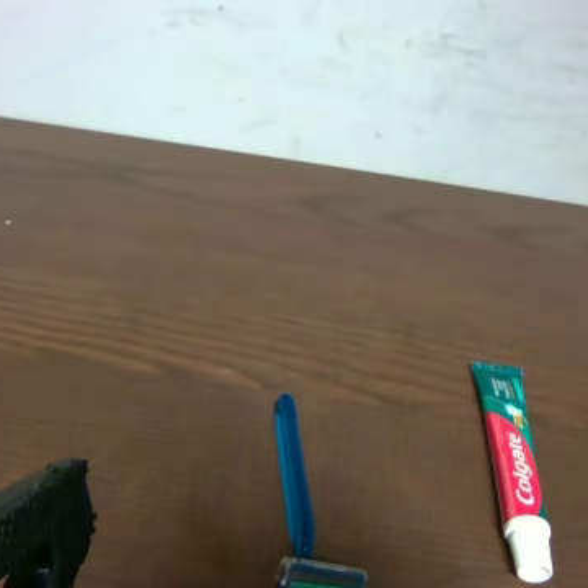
Where, left or right, would the toothpaste tube be in a left-right mirrored copy of the picture?
left
Would a gripper nudging the toothpaste tube straight to the image's closest side edge push it left or right?
right
